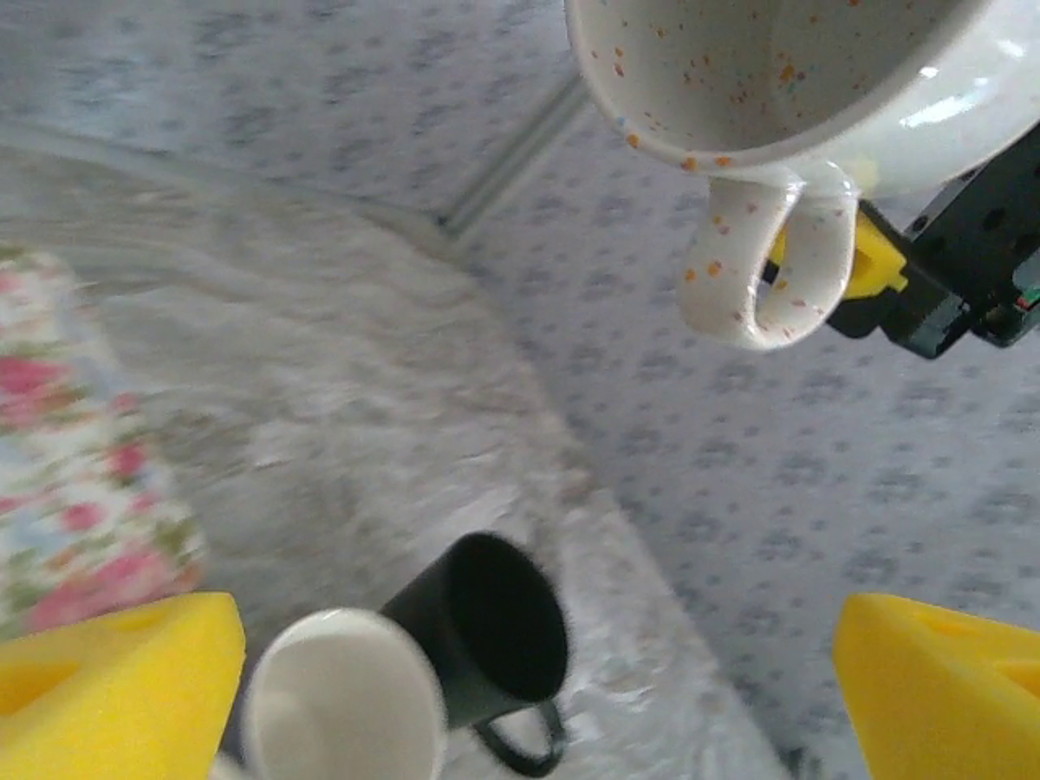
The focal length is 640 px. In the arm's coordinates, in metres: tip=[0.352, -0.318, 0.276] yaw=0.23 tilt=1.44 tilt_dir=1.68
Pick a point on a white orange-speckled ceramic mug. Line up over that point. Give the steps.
White orange-speckled ceramic mug: pixel (762, 82)
Where the gripper would land: below the image
Offset right in the image ≈ 0.011 m
Offset up in the image ≈ 0.136 m
Image right, in the arm's axes = (cos(yaw), sin(yaw)) = (cos(0.23), sin(0.23)) = (0.974, 0.228)
Image up, in the arm's axes = (-sin(yaw), cos(yaw)) = (-0.228, 0.974)
Move = offset right * image right + offset up * image up = 0.011 * (0.974, 0.228) + 0.136 * (-0.228, 0.974) = (-0.020, 0.135) m
Goal = tip + move = (0.352, -0.318) + (-0.020, 0.135) = (0.332, -0.183) m
Length of the move = sqrt((-0.020)^2 + 0.135^2) = 0.136 m
Lined up before the move (within 0.02 m)? 0.136 >= 0.02, so no
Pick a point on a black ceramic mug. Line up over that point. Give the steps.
Black ceramic mug: pixel (488, 626)
Where the gripper would land: below the image
Offset right in the image ≈ 0.142 m
Offset up in the image ≈ 0.159 m
Image right, in the arm's axes = (cos(yaw), sin(yaw)) = (cos(0.23), sin(0.23)) = (0.974, 0.228)
Image up, in the arm's axes = (-sin(yaw), cos(yaw)) = (-0.228, 0.974)
Move = offset right * image right + offset up * image up = 0.142 * (0.974, 0.228) + 0.159 * (-0.228, 0.974) = (0.102, 0.187) m
Goal = tip + move = (0.352, -0.318) + (0.102, 0.187) = (0.454, -0.131) m
Length of the move = sqrt(0.102^2 + 0.187^2) = 0.213 m
Lined up before the move (within 0.02 m)? 0.213 >= 0.02, so no
